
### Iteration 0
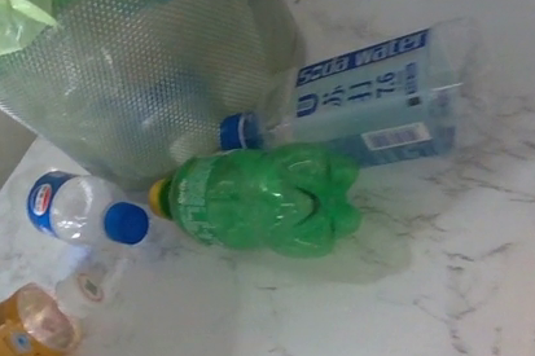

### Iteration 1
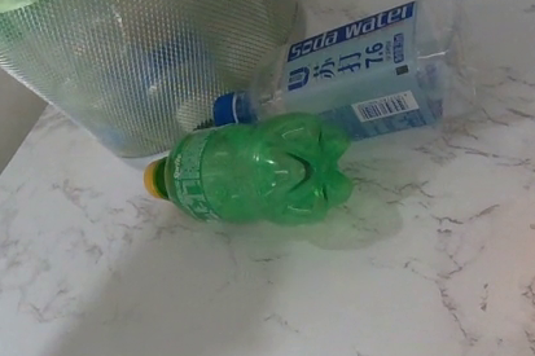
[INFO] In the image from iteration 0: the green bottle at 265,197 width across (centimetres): 5
